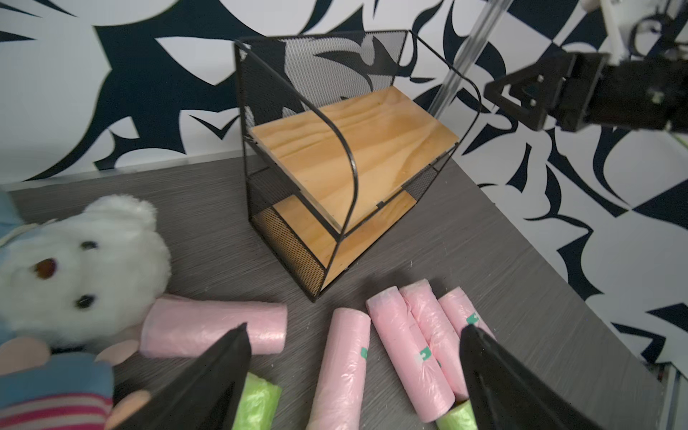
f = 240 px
- To get the tool pointing straight at the pink roll located at [426, 386], which way do I go and by how much? Tell me briefly.
- 91 millimeters right and 221 millimeters down in the gripper frame.
- Estimate the straight-line distance from the gripper tips to the plush doll located at [84, 267]. Tell me briefly.
- 254 millimeters, roughly.
- Forward gap along the gripper's pointing direction between gripper tips and the pink roll located at [426, 386]? Tell me briefly.
- The pink roll located at [426, 386]: 104 millimeters.
